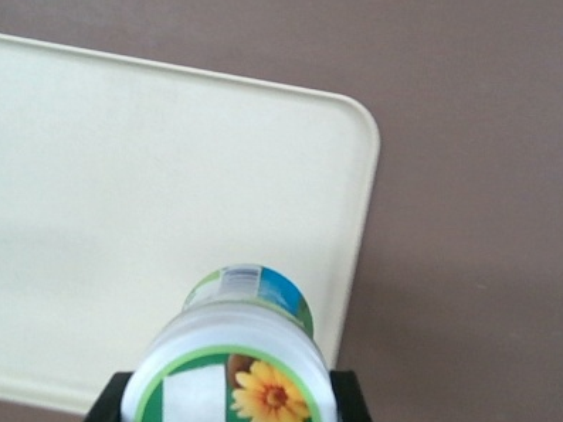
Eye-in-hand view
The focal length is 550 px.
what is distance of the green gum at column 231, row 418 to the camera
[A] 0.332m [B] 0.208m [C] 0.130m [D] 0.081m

C

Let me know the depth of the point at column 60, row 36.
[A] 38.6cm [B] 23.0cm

A

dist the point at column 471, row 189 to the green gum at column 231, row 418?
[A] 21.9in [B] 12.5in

B

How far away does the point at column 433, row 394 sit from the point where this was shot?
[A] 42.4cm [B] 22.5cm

A

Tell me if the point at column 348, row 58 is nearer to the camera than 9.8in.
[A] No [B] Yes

A

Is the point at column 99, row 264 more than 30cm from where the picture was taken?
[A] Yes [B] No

A

